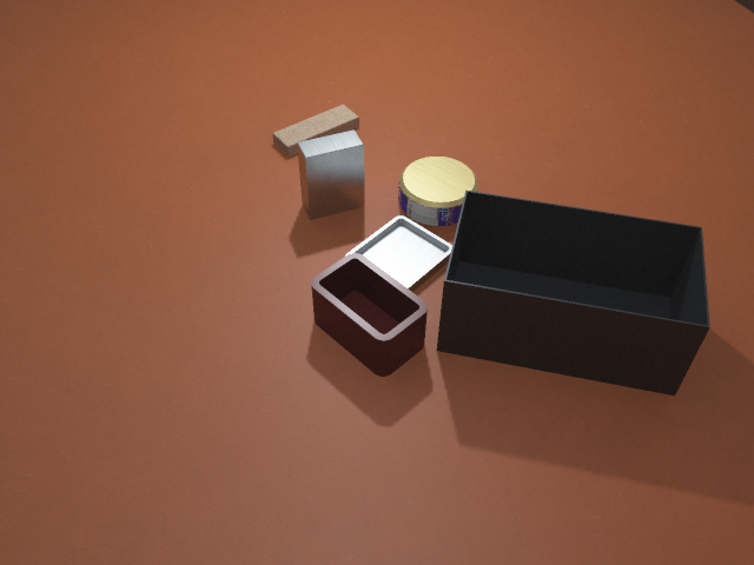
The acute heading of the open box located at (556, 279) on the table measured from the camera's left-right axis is 13 deg.
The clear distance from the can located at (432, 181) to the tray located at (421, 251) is 0.008 m.
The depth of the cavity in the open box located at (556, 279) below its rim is 0.093 m.
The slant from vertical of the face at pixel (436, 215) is 0 deg.
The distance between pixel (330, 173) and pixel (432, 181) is 0.111 m.
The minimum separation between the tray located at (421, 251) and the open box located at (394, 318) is 0.013 m.
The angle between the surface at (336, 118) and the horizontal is 1 deg.
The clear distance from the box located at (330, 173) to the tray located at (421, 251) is 0.044 m.
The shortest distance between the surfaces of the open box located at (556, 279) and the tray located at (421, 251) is 0.006 m.
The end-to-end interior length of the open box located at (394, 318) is 0.086 m.
